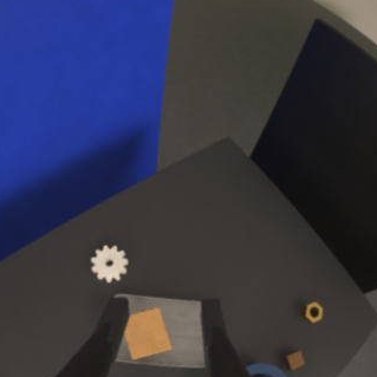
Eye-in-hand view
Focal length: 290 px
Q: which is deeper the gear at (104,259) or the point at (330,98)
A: point at (330,98)
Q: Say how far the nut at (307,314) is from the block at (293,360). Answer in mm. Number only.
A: 82
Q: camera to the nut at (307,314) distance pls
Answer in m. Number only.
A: 0.420
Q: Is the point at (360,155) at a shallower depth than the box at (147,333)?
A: No
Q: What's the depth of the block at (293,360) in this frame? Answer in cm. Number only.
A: 37.7
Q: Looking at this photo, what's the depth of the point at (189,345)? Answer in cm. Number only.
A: 38.7
